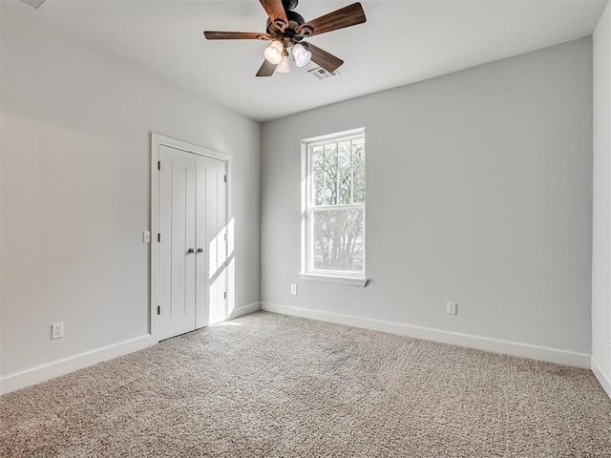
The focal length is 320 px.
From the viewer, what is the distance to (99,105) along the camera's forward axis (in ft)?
9.20

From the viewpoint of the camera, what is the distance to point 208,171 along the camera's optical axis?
151 inches

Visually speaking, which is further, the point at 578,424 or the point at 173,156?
the point at 173,156

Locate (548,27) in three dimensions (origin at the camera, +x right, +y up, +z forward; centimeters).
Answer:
(188, 156, 247)

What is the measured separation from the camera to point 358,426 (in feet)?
6.03

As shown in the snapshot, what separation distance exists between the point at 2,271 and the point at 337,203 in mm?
3183

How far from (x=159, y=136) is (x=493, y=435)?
11.8 feet

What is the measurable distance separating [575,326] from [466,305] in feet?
2.68

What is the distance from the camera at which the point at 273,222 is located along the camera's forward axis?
14.8 ft

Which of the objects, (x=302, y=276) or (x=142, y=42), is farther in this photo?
(x=302, y=276)

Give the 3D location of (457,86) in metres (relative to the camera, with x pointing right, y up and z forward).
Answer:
(1.51, 1.42, 3.17)

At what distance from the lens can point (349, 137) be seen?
158 inches

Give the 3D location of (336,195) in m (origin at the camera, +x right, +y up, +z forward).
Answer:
(0.40, 0.43, 4.08)

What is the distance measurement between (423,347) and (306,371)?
125 cm

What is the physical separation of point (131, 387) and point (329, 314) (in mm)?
2291

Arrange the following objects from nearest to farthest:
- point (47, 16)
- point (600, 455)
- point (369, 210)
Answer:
point (600, 455), point (47, 16), point (369, 210)

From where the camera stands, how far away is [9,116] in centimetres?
227

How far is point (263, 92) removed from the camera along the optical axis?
11.8 ft

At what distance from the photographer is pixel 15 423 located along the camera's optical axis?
188 centimetres

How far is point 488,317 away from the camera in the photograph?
3010 mm

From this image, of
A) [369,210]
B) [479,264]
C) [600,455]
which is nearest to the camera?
[600,455]

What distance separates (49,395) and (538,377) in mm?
3568
